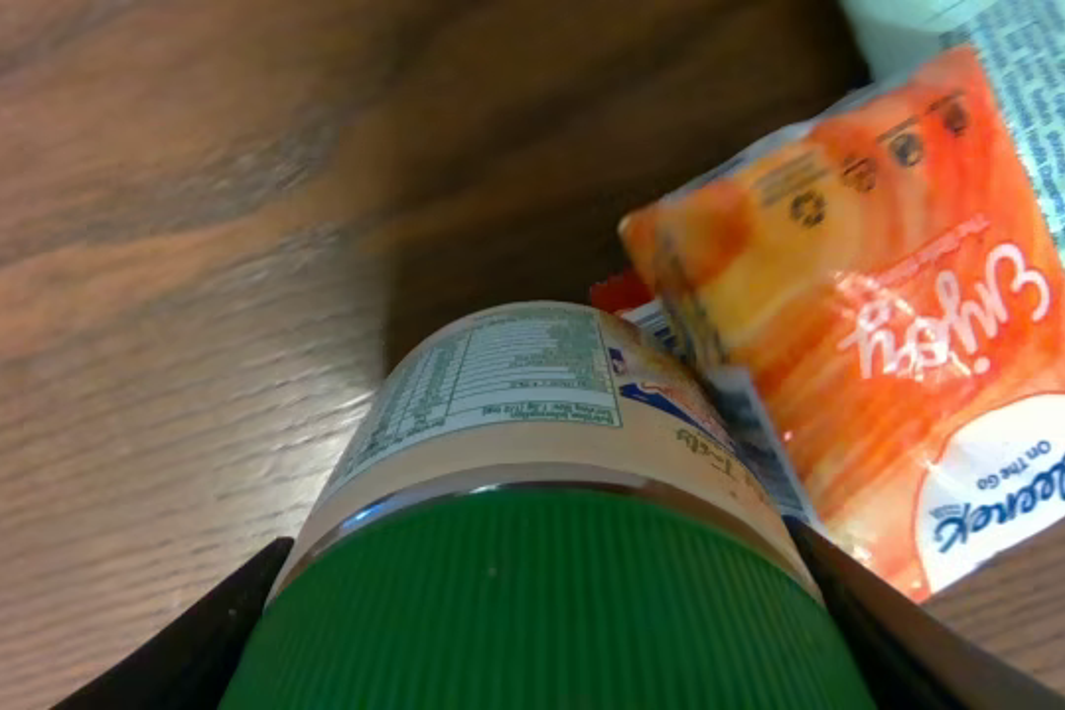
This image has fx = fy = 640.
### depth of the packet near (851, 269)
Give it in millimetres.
88

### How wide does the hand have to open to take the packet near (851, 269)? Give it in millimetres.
47

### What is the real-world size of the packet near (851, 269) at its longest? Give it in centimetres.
6.9

